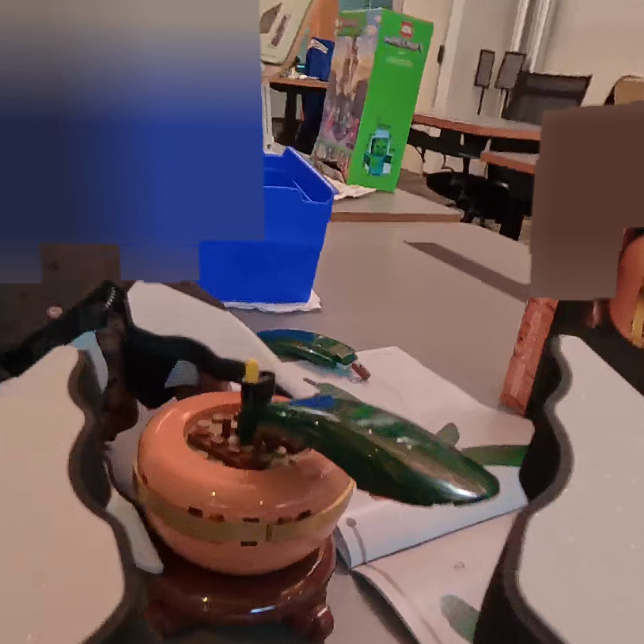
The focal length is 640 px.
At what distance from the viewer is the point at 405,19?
1039 mm

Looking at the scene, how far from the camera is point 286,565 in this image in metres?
0.216

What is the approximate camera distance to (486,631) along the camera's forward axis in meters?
0.074

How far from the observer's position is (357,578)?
268mm

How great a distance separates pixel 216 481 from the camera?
0.208m

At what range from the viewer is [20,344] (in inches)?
9.72

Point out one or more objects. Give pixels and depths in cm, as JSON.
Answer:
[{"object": "leaf", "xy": [384, 444], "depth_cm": 17.3}, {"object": "pot", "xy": [244, 501], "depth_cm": 20.2}, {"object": "open instruction booklet", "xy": [425, 534], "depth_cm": 29.5}]

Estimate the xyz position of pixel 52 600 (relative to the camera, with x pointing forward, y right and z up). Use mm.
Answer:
(68, -30, -32)

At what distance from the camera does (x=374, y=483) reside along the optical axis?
170mm

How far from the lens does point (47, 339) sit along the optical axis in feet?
0.846
